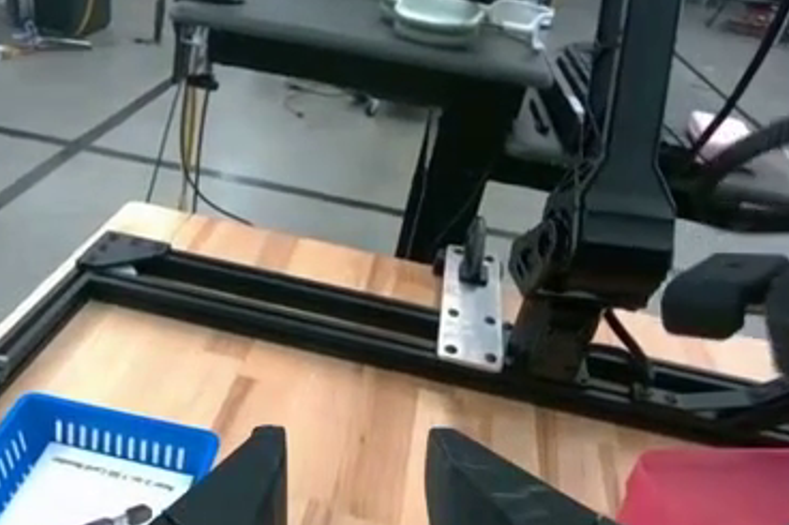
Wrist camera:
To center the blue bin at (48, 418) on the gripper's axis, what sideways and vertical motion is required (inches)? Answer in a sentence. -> The gripper should go 6.0 inches left and 4.9 inches down.
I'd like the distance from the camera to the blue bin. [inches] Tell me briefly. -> Roughly 15.5 inches.
